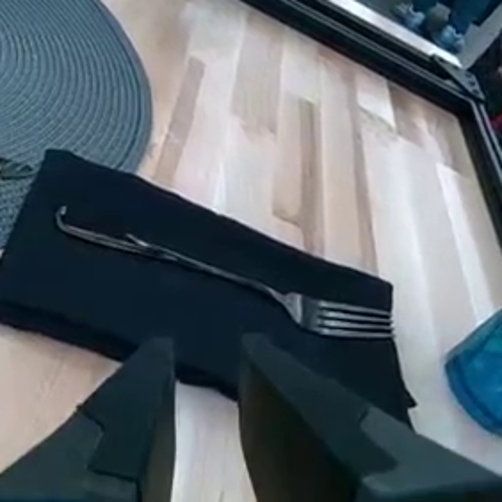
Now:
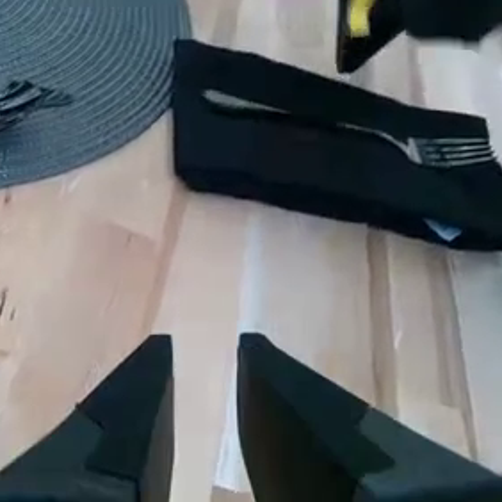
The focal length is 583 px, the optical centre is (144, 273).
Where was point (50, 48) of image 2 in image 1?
[15, 121]
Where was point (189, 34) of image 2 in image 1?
[149, 115]
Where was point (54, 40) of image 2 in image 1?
[19, 113]
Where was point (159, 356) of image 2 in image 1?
on the gripper
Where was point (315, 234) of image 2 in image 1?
hidden
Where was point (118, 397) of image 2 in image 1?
on the gripper
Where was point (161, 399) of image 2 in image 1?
on the gripper
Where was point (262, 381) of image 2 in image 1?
on the gripper
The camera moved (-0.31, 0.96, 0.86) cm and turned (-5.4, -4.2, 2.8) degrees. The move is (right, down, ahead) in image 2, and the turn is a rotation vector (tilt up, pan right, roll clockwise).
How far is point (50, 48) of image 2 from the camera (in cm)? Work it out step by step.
Match in image 1: (15, 121)
Lens distortion: small
With the camera's turn undone = (15, 121) rotated by (5.4, 4.2, -2.8) degrees = (47, 69)
Disparity in y = 69 - 48 = 21 px
Pixels from centre = 69 - 273 = -204 px
Depth = (focal length × move down - pixels from centre × move ahead) / disparity = (583 × 0.96 - (-204) × 0.86) / 21 = (559.68 - (-175.44)) / 21 = 735.12 / 21 = 35.0 cm
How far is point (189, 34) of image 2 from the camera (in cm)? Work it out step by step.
Match in image 1: (149, 115)
Lens distortion: small
With the camera's turn undone = (149, 115) rotated by (5.4, 4.2, -2.8) degrees = (183, 53)
Disparity in y = 53 - 34 = 19 px
Pixels from centre = 53 - 273 = -220 px
Depth = (focal length × move down - pixels from centre × move ahead) / disparity = (583 × 0.96 - (-220) × 0.86) / 19 = (559.68 - (-189.2)) / 19 = 748.88 / 19 = 39.4 cm
